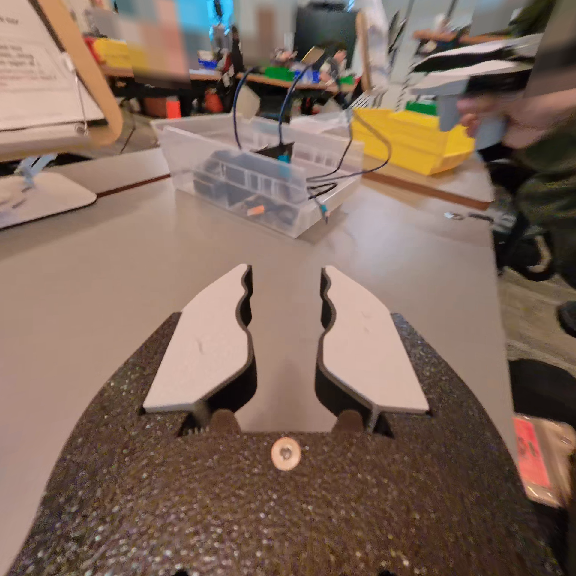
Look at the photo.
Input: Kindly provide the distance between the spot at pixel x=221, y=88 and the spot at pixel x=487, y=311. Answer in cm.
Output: 583.9 cm.
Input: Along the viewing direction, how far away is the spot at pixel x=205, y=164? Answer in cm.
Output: 36.8 cm.
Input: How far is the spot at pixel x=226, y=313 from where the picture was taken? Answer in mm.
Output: 91 mm.
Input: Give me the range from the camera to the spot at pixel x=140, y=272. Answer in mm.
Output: 274 mm.
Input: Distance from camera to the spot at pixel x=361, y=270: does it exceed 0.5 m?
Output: No.
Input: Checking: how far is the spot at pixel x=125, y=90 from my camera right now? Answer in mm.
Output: 1449 mm.
